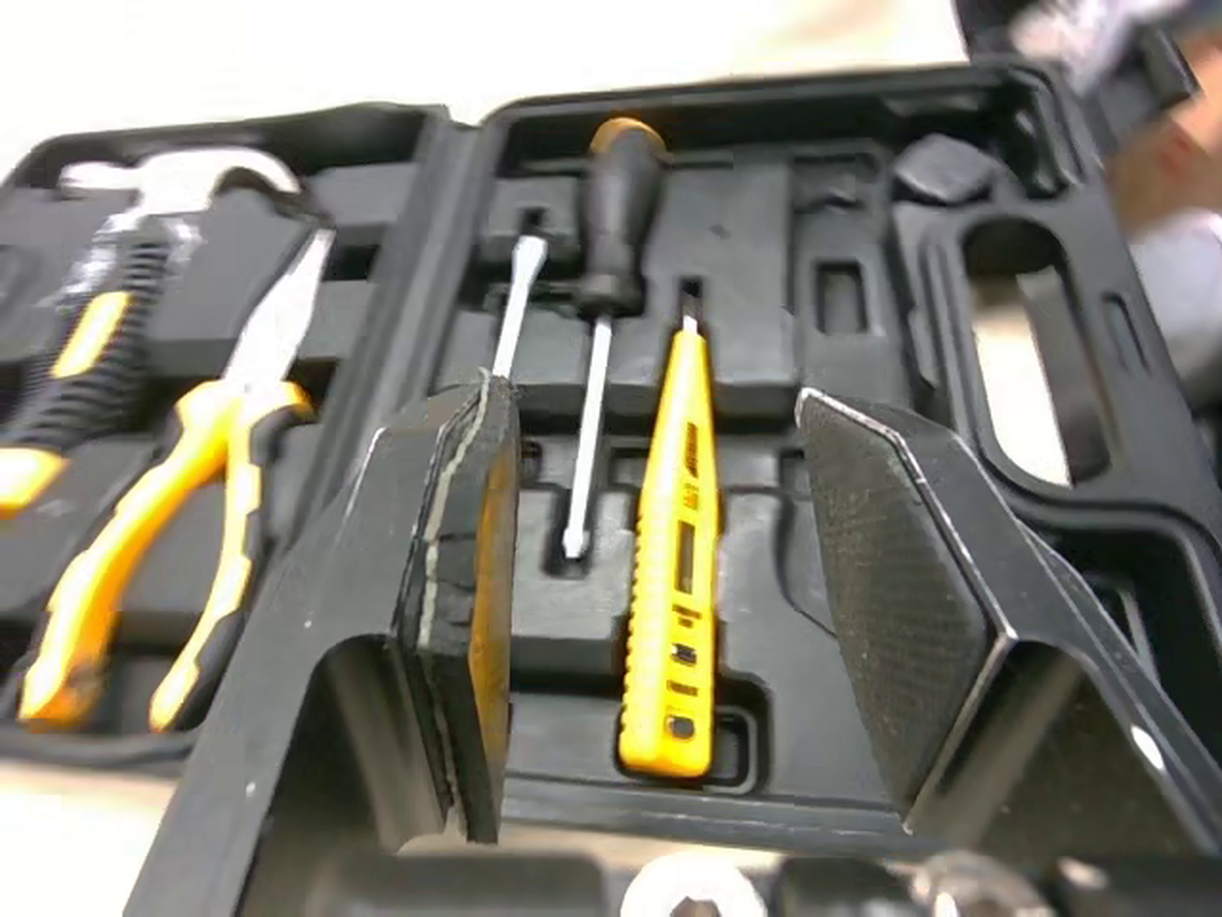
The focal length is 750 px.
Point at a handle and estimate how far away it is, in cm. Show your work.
Pixel: (273, 409)
Edges: (171, 728), (286, 382)
Apparent size = √((286 − 171)² + (728 − 382)²) = 365 px
Real size ≈ 9.4 cm
Depth = focal length × real size ÷ apparent size = 750 × 9.4 ÷ 365 = 19.3 cm
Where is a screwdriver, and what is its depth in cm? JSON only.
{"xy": [621, 182], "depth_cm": 23.6}
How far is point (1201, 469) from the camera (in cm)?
15.7
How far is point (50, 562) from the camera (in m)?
0.189
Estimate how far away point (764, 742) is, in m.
0.152
